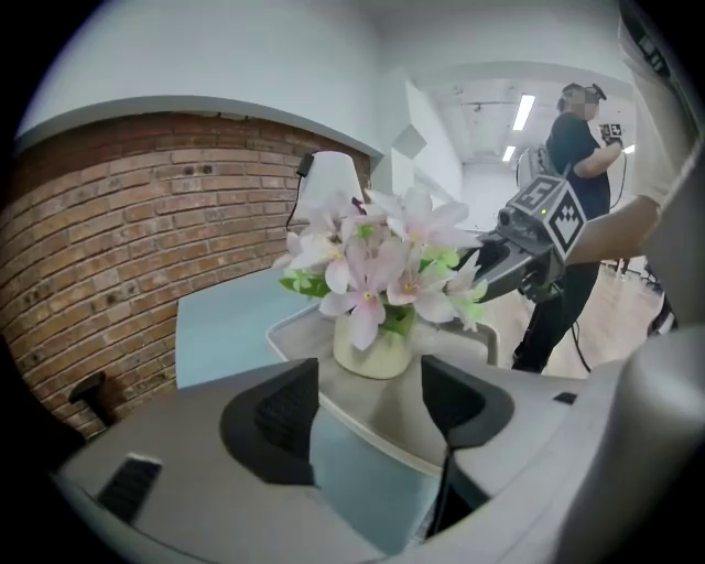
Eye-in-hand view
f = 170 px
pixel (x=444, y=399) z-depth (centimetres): 7.0
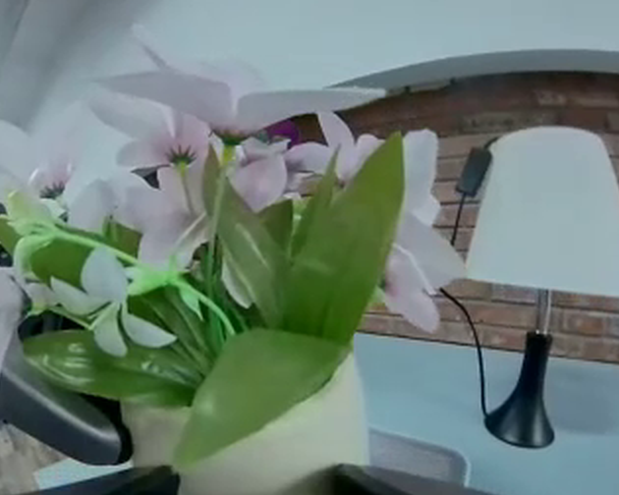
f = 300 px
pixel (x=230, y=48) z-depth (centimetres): 90.2
